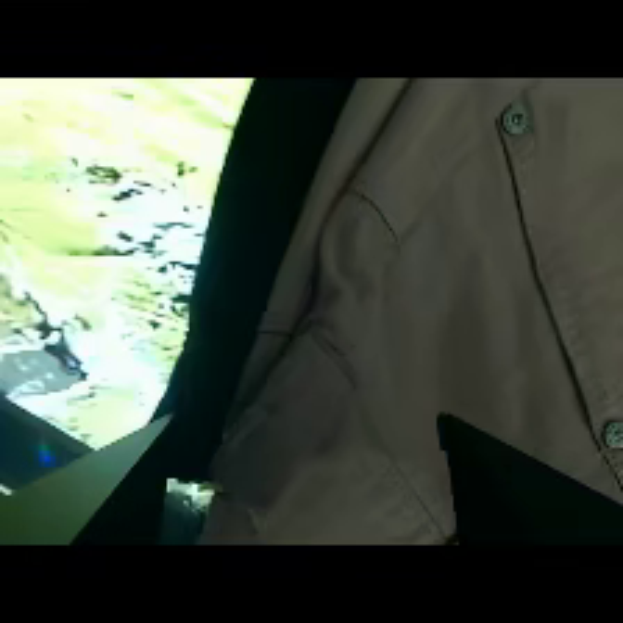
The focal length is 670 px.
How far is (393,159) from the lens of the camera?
184 mm

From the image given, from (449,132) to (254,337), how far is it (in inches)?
3.15

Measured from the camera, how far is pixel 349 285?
18.8cm

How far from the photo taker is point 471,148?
7.50 inches

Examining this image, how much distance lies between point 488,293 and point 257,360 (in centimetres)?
7.2

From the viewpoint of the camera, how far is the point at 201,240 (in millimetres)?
183

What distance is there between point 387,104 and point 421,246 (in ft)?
0.134

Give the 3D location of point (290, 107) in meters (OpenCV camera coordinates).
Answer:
(0.000, -0.058, 0.179)

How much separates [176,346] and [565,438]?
0.417ft

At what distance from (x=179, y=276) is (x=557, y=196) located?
0.371ft

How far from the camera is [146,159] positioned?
0.176 meters

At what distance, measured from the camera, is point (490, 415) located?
209mm

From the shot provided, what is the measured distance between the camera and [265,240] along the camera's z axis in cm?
18.5

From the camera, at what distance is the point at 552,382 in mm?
210

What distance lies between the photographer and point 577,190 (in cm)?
19.8

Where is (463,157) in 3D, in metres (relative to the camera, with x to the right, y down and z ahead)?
(0.049, -0.047, 0.191)

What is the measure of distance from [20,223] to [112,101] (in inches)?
1.57

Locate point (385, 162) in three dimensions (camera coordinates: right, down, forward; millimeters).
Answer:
(26, -44, 184)
